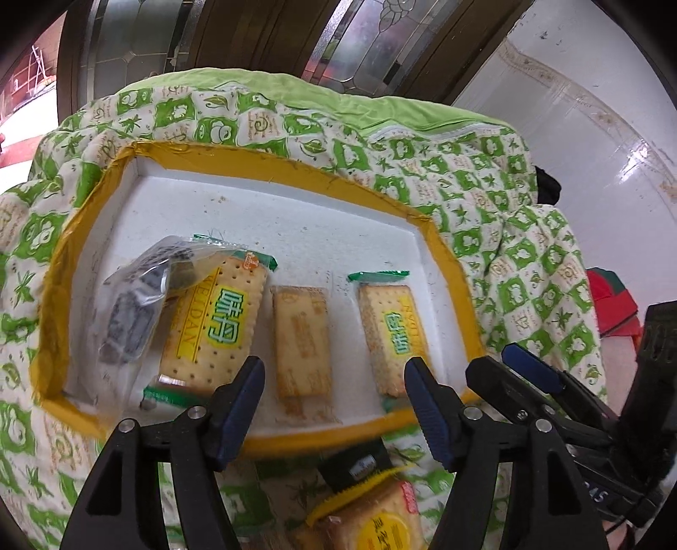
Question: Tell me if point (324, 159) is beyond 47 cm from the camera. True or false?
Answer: False

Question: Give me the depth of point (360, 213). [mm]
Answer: 244 mm

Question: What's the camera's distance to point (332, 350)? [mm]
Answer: 176 mm

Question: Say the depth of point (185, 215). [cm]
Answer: 16.5 cm

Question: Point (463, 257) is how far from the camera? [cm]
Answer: 30.2 cm

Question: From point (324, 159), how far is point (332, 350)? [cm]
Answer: 17.5 cm

